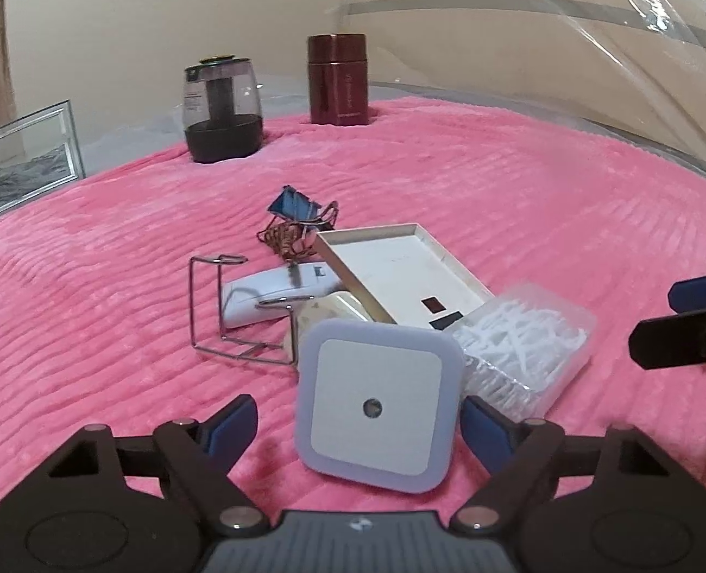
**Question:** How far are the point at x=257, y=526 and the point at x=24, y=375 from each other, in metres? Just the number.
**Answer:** 0.247

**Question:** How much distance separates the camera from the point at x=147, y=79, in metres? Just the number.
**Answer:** 1.044

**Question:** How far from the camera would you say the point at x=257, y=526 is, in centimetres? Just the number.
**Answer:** 5.7

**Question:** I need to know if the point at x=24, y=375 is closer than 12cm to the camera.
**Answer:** no

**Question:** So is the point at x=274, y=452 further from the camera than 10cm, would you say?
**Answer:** yes

